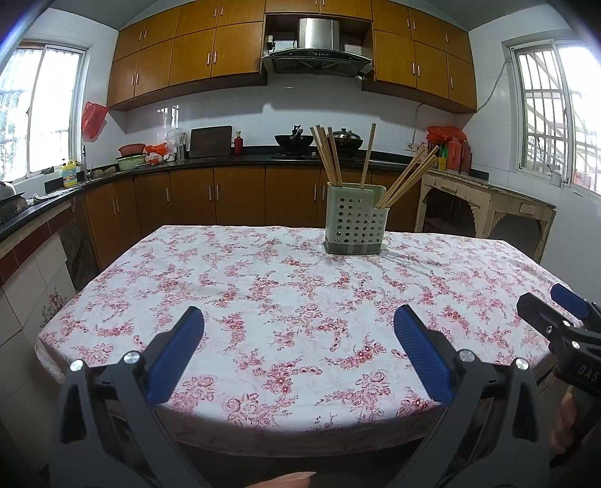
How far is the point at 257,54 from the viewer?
52.49 inches

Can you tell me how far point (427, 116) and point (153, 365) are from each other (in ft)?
8.62

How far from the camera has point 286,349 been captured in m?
0.25

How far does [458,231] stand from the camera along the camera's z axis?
1.25m

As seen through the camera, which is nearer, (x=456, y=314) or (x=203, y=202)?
(x=456, y=314)

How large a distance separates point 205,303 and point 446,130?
96.81 inches

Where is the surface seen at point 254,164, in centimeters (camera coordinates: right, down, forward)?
(-31.3, -55.6, 151.6)

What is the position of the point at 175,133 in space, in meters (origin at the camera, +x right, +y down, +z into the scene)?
(-1.222, -1.094, 1.832)

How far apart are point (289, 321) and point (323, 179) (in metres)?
1.40

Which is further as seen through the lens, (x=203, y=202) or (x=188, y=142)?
(x=188, y=142)

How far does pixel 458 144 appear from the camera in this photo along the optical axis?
159.3 cm

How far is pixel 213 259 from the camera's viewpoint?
44.6cm

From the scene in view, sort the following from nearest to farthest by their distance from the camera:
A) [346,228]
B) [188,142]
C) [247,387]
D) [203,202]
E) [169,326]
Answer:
[247,387] < [169,326] < [346,228] < [203,202] < [188,142]

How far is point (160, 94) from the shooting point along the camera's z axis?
1.52 m

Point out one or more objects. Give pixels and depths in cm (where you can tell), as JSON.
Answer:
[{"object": "wok", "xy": [294, 140], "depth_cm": 159.8}, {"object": "hood", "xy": [317, 45]}, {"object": "table", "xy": [263, 394], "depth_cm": 19.1}, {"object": "dark counter", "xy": [225, 161], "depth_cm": 150.4}, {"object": "pale green holder", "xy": [355, 220], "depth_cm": 46.3}]

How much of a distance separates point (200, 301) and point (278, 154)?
181.7 cm

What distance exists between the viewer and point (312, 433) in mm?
158

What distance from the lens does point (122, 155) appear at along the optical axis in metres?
1.67
